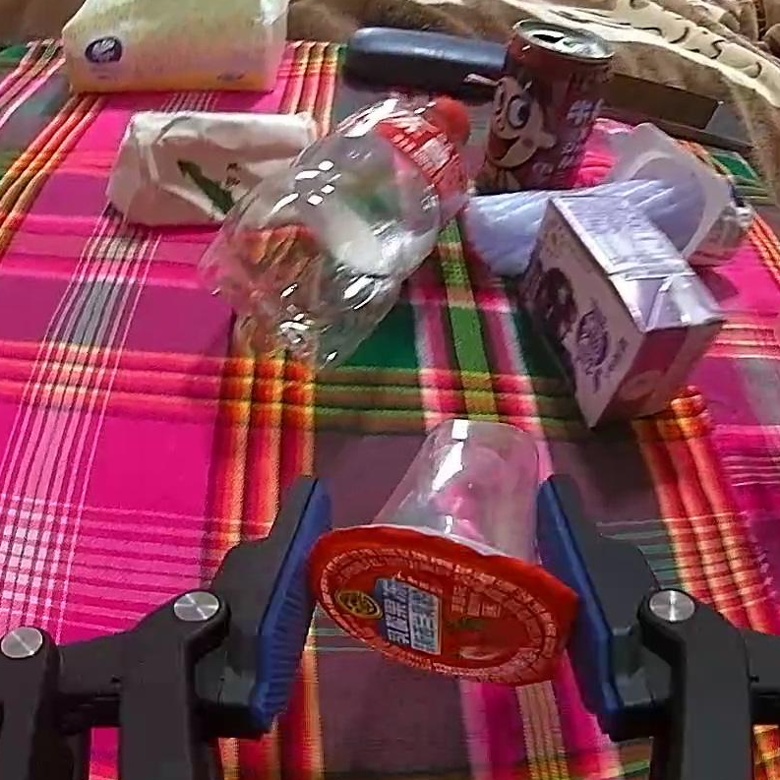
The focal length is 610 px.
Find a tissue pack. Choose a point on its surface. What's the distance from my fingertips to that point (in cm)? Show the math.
Where the fingertips would meet: pixel (436, 494), depth ≈ 13.1 cm
Tissue pack: pixel (628, 316), depth ≈ 17.6 cm
Ahead = object depth - fingertip depth = 17.6 - 13.1 = 4.5 cm
Right of the fingertips ≈ 5.7 cm
Down from the fingertips ≈ -4.1 cm
Total distance = √(ahead² + right² + down²) = √(4.5² + 5.7² + (-4.1)²) = 8.3 cm
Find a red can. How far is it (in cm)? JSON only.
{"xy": [556, 68], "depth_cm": 24.2}
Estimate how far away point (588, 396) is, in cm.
20.2
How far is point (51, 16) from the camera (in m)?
0.434
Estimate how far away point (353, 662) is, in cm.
13.6
